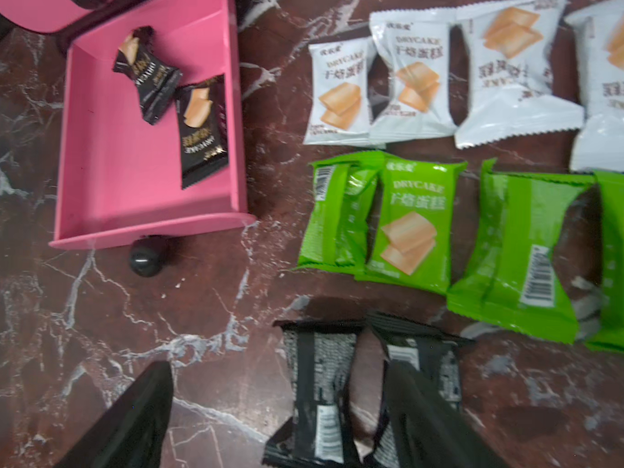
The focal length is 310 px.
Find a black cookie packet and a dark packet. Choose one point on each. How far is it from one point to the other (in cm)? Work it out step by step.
Black cookie packet: at (201, 110), depth ≈ 23.9 cm
Dark packet: at (156, 78), depth ≈ 25.6 cm
Offset in the image plane ≈ 5.2 cm
Depth offset = 25.6 - 23.9 = 1.7 cm
Distance = sqrt(offset in the image plane^2 + depth offset^2) = sqrt(5.2^2 + 1.7^2) = 5.5 cm
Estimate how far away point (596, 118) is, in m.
0.155
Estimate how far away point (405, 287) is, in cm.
18.4
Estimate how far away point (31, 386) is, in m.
0.280
